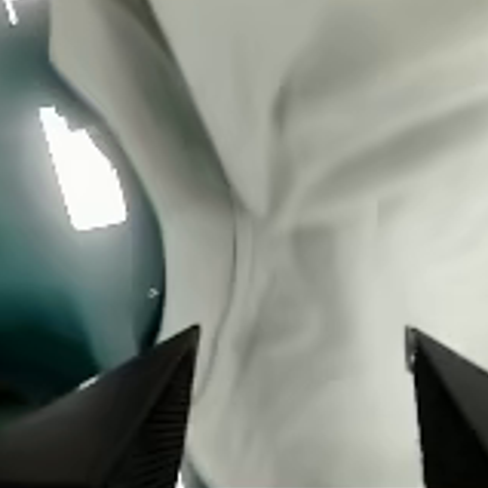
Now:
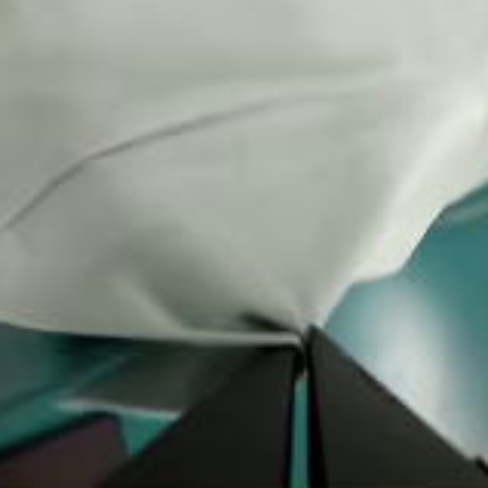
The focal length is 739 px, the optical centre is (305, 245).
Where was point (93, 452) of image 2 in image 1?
out of view
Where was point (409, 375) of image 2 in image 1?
out of view
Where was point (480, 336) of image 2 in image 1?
out of view
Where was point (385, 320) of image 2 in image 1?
out of view
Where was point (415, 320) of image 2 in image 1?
out of view
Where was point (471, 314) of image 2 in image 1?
out of view
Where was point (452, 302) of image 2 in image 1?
out of view
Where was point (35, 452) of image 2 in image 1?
out of view
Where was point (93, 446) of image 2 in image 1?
out of view
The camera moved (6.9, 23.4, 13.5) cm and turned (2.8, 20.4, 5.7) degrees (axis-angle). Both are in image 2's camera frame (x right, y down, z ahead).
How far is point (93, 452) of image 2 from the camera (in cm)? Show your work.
Match in image 1: out of view, so can't triangulate
Estimated depth ≈ 30.9 cm
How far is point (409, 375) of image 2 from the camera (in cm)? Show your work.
Match in image 1: out of view, so can't triangulate
Estimated depth ≈ 42.0 cm
